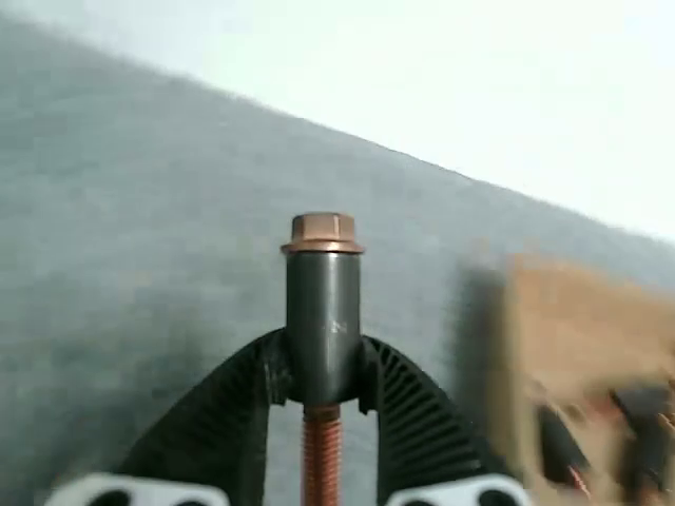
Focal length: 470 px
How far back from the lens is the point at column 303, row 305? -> 0.115 m
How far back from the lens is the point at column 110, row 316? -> 0.237 m
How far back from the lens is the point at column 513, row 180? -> 0.437 m
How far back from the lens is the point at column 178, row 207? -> 0.314 m
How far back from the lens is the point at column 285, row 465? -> 0.203 m
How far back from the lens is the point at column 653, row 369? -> 0.303 m
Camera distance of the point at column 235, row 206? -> 0.330 m
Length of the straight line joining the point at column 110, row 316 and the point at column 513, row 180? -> 0.349 m
